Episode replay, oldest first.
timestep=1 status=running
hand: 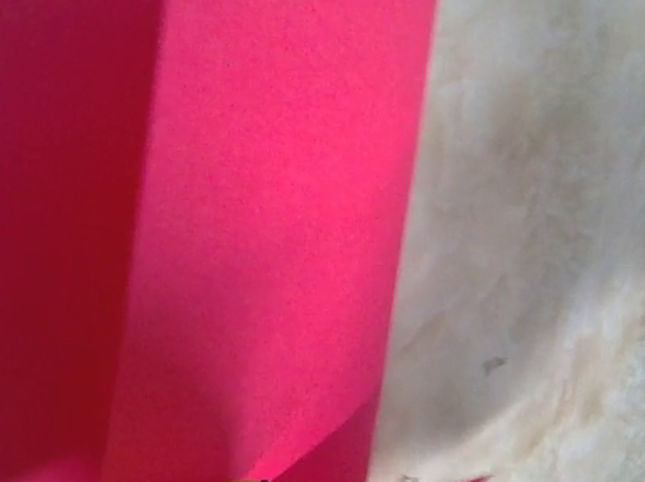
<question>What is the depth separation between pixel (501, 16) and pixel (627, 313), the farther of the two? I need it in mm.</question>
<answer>I'd say 137 millimeters.</answer>
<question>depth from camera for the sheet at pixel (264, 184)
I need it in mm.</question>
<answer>It's roughly 122 millimeters from the lens.</answer>
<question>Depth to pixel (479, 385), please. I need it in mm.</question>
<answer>Depth: 208 millimeters.</answer>
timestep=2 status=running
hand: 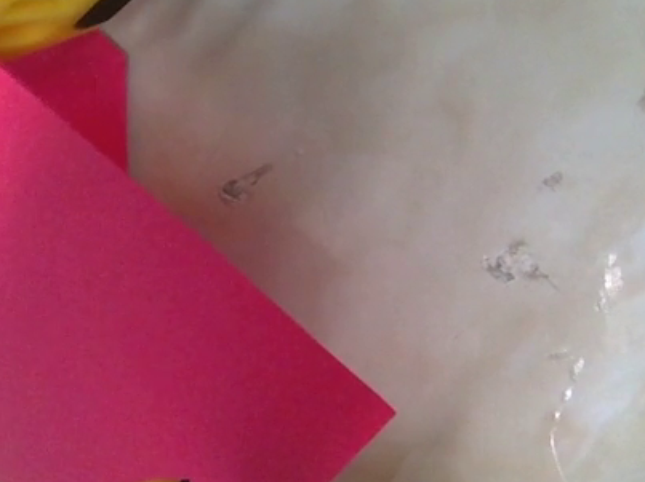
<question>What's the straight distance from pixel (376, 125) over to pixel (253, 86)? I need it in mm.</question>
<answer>Around 28 millimeters.</answer>
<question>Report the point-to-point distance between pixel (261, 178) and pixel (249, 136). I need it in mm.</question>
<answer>approx 9 millimeters</answer>
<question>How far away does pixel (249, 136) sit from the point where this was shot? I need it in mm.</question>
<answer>Pixel (249, 136) sits about 131 millimeters away.</answer>
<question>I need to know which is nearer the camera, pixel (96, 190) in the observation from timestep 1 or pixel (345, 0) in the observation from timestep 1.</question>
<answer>Should be pixel (96, 190) in the observation from timestep 1.</answer>
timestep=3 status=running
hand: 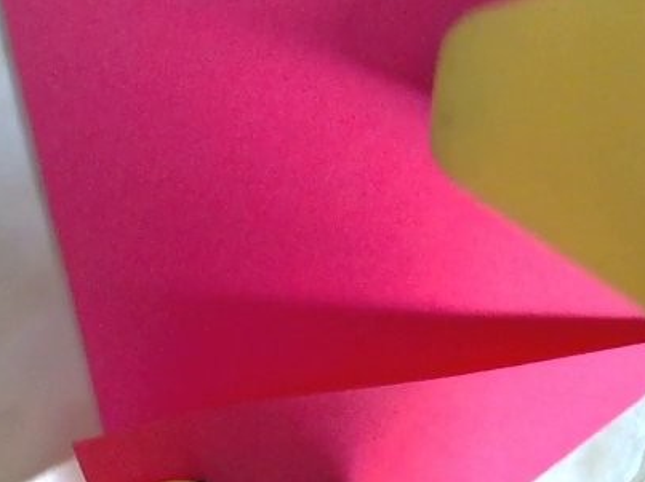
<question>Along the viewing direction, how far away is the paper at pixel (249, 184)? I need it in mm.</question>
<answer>Looks like 100 millimeters.</answer>
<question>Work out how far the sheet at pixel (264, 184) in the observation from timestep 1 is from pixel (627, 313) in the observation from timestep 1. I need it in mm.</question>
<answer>Somewhere around 253 millimeters.</answer>
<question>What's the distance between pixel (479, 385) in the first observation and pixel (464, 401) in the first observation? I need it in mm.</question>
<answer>I get 9 millimeters.</answer>
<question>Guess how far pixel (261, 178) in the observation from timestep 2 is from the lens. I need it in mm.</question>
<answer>Depth: 130 millimeters.</answer>
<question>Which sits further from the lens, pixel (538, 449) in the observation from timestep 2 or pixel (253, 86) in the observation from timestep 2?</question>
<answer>Pixel (253, 86) in the observation from timestep 2 lies farther out.</answer>
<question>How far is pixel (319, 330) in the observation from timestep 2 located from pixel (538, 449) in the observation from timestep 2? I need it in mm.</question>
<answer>Around 44 millimeters.</answer>
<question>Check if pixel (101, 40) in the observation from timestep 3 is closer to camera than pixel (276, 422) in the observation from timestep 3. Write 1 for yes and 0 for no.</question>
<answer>1</answer>
